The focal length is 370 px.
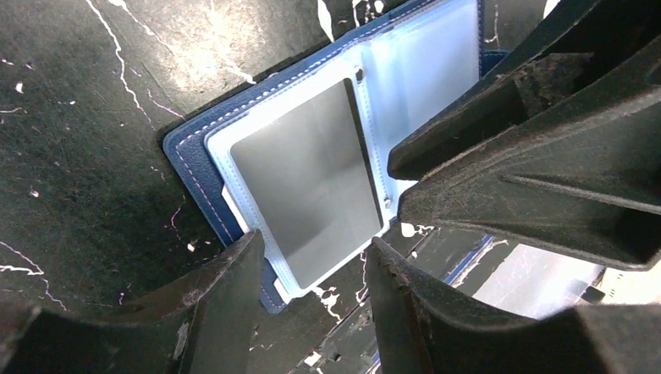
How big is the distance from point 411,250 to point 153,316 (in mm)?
198

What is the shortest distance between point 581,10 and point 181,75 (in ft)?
0.424

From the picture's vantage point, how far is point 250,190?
133mm

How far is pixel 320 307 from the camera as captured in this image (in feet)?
0.664

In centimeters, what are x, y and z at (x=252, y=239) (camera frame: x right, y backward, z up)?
(-2.9, -13.3, -1.9)

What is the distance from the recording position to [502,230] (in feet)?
0.416

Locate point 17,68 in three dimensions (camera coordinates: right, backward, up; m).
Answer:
(-0.078, -0.088, 0.030)

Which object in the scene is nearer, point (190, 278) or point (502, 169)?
point (190, 278)

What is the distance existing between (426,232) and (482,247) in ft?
0.289

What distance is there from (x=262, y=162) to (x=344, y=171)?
40 mm

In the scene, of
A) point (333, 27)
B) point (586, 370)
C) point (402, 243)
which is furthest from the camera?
point (402, 243)

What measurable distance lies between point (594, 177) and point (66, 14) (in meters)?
0.156

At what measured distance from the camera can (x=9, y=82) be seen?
0.288ft

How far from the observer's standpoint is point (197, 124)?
11.5 cm

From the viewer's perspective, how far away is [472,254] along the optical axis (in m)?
0.298

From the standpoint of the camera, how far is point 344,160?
0.155 m

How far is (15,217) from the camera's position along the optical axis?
0.325ft

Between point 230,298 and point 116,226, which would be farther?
point 116,226

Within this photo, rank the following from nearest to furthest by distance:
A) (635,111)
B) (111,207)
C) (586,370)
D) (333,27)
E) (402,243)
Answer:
1. (586,370)
2. (635,111)
3. (111,207)
4. (333,27)
5. (402,243)

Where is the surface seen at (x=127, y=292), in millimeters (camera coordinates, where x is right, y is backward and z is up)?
(-73, -128, -38)

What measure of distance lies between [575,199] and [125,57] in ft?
0.478

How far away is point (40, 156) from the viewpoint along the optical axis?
0.097 m

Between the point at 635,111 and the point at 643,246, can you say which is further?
the point at 643,246
